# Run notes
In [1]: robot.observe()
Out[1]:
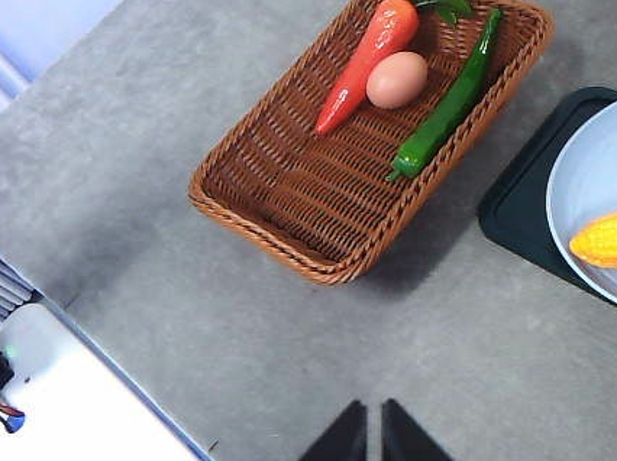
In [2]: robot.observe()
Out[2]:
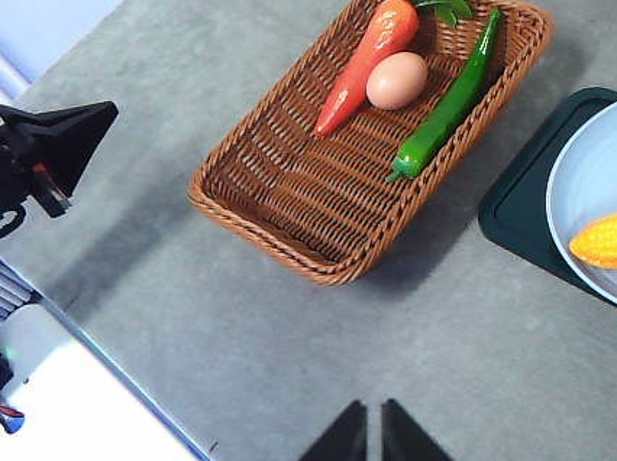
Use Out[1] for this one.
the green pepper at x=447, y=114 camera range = 52.2 centimeters
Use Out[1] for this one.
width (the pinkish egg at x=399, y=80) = 5.1 centimeters
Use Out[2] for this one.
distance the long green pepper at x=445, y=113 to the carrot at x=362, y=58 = 9.8 centimeters
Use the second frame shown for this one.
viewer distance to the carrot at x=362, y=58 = 56.6 centimeters
